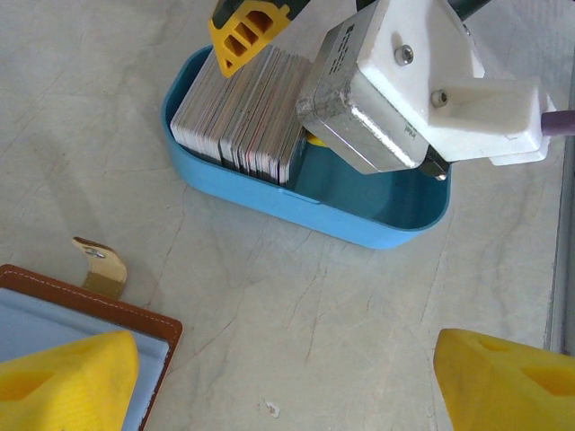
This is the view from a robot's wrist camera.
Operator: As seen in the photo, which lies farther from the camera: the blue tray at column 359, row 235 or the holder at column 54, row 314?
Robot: blue tray
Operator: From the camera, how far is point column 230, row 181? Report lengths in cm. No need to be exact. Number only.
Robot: 21
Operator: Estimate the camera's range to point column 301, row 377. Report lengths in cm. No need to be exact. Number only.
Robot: 21
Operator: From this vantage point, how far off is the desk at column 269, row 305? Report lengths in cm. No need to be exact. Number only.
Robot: 22
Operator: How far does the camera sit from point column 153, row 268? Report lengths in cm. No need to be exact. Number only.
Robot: 21
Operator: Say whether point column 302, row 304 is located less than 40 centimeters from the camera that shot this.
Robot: Yes
